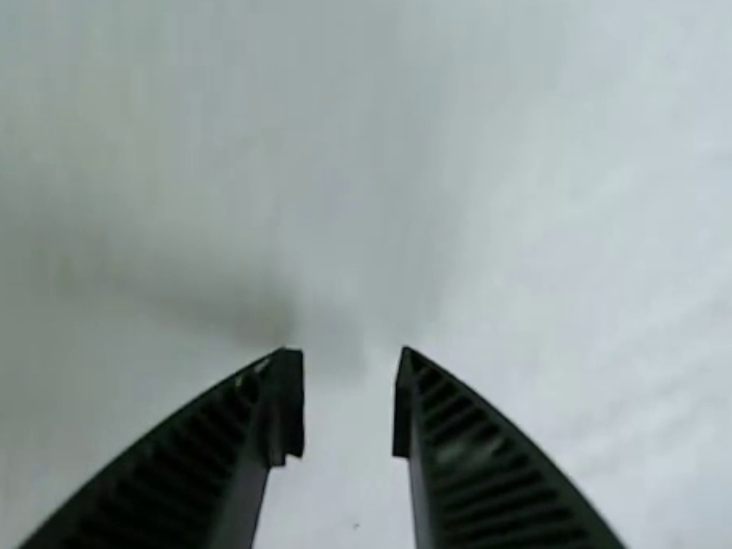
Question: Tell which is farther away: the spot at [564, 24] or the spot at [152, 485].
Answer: the spot at [564, 24]

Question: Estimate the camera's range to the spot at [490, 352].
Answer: about 13.6 cm

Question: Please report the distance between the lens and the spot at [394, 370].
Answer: about 13.4 cm

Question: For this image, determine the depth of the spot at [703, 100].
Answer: about 13.7 cm

